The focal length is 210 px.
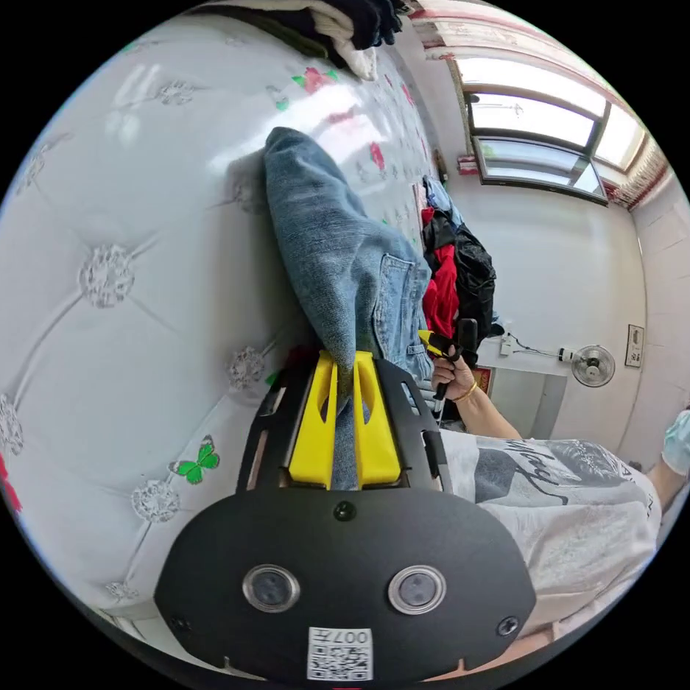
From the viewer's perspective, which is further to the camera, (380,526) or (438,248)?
(438,248)

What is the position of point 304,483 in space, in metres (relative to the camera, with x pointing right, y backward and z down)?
(-0.014, -0.059, 0.046)

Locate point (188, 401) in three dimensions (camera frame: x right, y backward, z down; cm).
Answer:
(-9.9, -10.7, 3.5)

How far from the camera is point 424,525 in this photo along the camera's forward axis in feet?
0.131

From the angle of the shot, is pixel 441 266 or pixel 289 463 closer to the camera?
pixel 289 463

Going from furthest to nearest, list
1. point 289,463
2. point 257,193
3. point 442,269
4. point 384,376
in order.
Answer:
point 442,269
point 257,193
point 384,376
point 289,463

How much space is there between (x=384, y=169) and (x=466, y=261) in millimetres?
701

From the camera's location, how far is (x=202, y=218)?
0.098 metres

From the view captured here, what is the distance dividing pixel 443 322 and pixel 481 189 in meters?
2.237

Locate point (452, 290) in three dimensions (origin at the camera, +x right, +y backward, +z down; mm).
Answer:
(486, -848, -250)

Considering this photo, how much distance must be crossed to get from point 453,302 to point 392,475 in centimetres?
97.2

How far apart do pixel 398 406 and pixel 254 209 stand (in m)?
0.162

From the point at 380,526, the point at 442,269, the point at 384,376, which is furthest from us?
the point at 442,269

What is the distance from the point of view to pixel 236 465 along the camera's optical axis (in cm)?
13.3

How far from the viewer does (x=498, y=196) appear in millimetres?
1594

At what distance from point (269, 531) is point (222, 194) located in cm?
17.5

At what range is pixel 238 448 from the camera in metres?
0.137

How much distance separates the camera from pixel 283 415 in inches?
3.12

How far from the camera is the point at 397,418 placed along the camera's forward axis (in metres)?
0.079

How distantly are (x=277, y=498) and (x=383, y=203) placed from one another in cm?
51.6

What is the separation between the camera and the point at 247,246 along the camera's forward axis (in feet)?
0.427

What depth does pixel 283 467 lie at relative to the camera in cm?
6.1

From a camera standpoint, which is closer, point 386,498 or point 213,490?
point 386,498
